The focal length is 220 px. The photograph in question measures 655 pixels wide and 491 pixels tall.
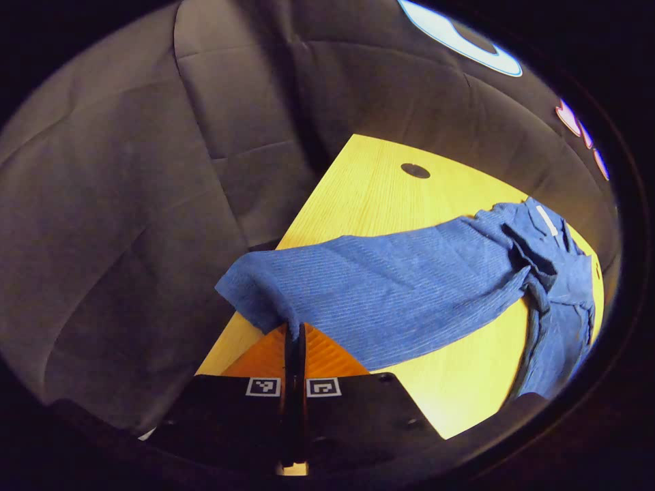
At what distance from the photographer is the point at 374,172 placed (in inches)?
13.03

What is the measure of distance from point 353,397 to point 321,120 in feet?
1.738

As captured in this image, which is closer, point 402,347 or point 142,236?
point 402,347

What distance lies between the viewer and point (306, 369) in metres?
0.083

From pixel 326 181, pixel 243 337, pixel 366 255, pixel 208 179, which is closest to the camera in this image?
pixel 243 337

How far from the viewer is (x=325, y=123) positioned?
0.429m

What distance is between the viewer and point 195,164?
38.0 cm

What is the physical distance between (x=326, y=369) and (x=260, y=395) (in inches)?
1.38

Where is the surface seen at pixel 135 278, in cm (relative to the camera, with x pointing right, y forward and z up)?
(-43.1, 34.8, -8.4)

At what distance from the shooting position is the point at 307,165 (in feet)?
1.843

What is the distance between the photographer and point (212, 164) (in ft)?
1.368

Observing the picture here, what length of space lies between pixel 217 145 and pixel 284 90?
210 mm

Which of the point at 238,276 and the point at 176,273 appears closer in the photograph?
the point at 238,276

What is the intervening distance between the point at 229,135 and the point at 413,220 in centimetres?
41.8

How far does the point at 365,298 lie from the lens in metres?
0.186

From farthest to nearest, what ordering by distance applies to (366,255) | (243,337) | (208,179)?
(208,179) > (366,255) > (243,337)

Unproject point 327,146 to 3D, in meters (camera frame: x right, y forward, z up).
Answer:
(0.009, 0.486, 0.276)

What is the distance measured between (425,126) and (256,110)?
0.361m

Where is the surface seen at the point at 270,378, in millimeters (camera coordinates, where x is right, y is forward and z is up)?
(-21, 70, -60)

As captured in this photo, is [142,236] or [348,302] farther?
[142,236]

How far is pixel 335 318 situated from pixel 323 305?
17mm

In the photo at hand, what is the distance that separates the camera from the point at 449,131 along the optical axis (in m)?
0.344

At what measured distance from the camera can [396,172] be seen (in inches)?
13.41
